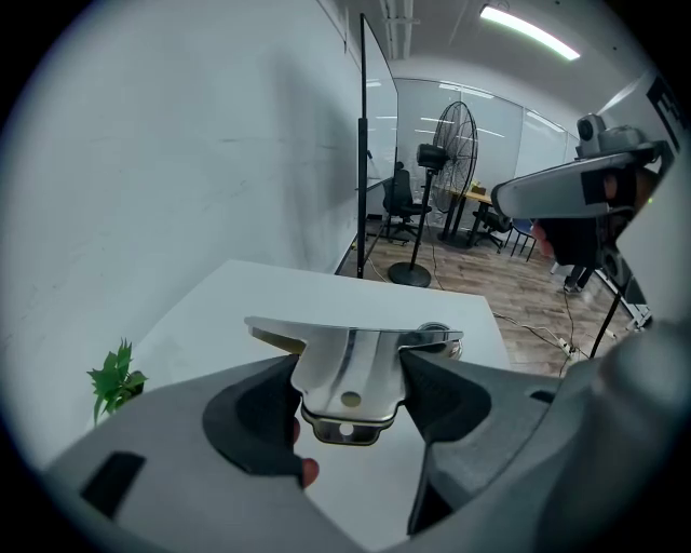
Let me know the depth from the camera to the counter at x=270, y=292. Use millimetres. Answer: 289 mm
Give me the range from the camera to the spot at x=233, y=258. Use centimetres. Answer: 45.1 cm
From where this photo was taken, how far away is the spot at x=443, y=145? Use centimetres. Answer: 87.6 cm
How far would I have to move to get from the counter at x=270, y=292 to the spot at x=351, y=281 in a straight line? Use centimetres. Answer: 15.6 cm
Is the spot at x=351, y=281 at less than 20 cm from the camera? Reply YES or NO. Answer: NO
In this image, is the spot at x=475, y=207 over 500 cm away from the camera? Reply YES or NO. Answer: NO
